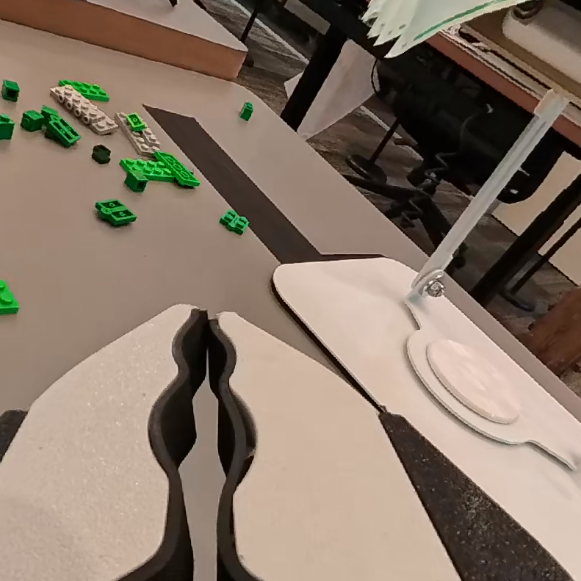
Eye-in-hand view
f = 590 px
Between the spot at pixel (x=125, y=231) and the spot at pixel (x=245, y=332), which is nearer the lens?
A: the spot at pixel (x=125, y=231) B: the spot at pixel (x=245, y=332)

B

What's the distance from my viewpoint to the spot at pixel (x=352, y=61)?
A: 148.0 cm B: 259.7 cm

B

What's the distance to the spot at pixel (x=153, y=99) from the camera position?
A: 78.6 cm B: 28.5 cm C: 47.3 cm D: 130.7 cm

C

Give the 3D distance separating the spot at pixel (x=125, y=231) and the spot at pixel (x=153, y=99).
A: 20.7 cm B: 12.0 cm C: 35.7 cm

A

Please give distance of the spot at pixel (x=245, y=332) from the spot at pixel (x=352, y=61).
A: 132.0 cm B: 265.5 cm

B

